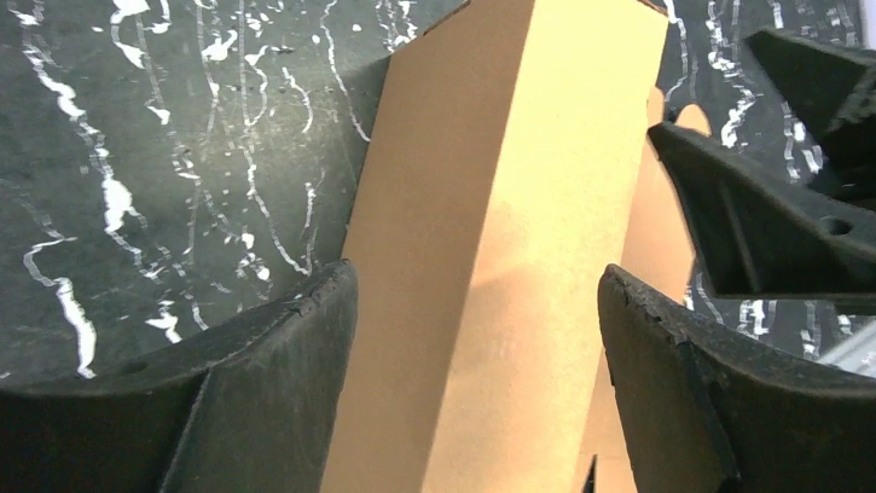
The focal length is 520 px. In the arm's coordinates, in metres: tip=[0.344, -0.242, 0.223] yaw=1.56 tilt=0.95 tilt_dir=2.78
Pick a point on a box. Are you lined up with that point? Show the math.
Box: pixel (488, 226)
Going straight down, the gripper lands at: (361, 239)
Gap right in the picture ≈ 0.014 m
Gap up in the picture ≈ 0.011 m
Picture right, in the arm's axes = (cos(yaw), sin(yaw)) = (cos(1.56), sin(1.56)) = (0.011, 1.000)
Picture up, in the arm's axes = (-sin(yaw), cos(yaw)) = (-1.000, 0.011)
Move = gap right · picture right + gap up · picture up = 0.014 · (0.011, 1.000) + 0.011 · (-1.000, 0.011) = (-0.011, 0.014) m
Goal = tip + move = (0.344, -0.242) + (-0.011, 0.014) = (0.333, -0.228) m
Distance to move = √((-0.011)² + 0.014²) = 0.018 m
Lined up (within 0.02 m)? 0.018 < 0.02, so yes
